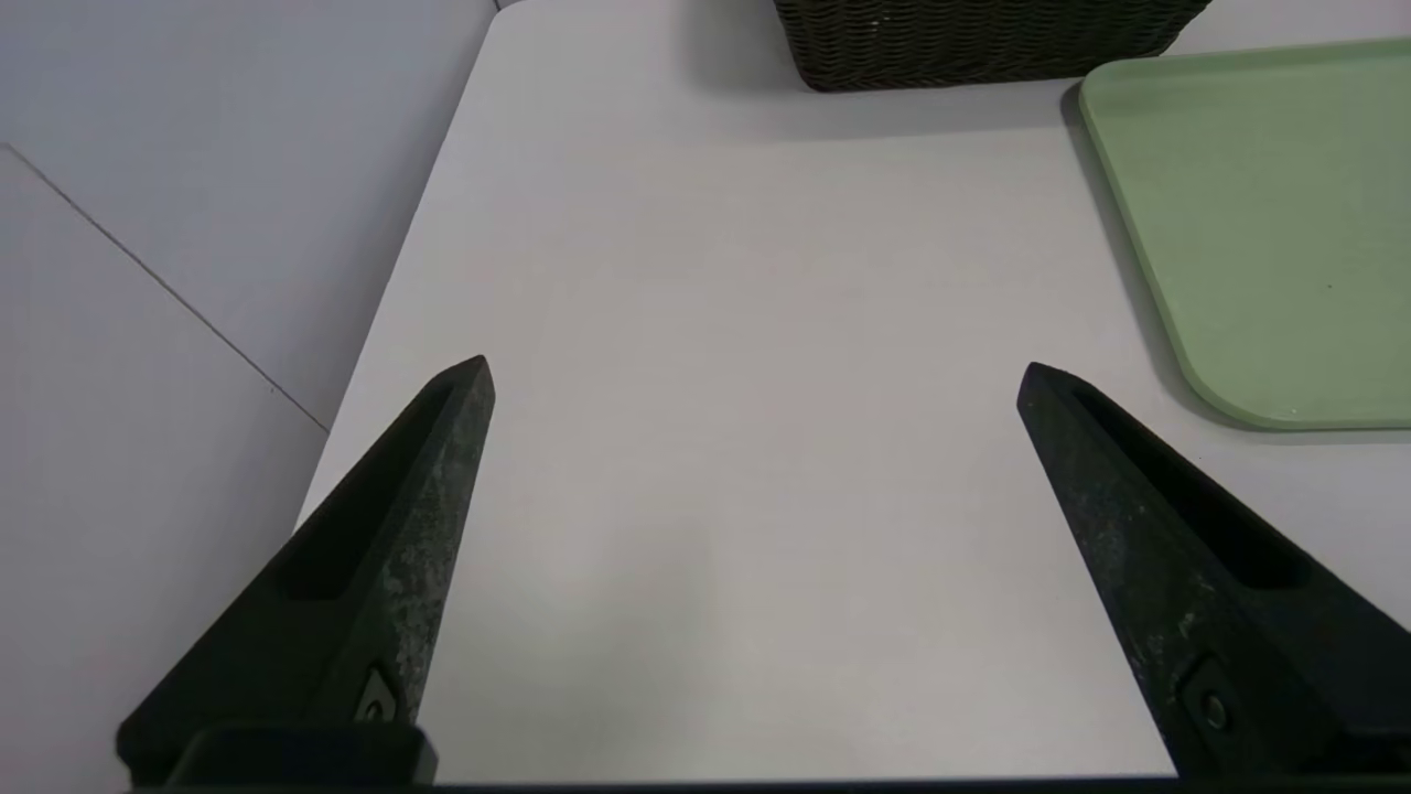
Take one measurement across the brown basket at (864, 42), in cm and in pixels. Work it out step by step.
Physical size ≈ 23.3 cm
Opposite edges: (789, 45), (1169, 45)
Size in the image = 1169 - 789 = 380 px
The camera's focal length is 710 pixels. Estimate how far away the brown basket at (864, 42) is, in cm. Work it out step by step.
Distance = focal length · physical size / size in the image = 710 · 23.3 / 380 = 43.5 cm
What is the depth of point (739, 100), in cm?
48.6
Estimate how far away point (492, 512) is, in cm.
33.5
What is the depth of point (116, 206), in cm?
30.8
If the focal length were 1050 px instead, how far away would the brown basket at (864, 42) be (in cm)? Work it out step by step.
Distance = focal length · physical size / size in the image = 1050 · 23.3 / 380 = 64.4 cm
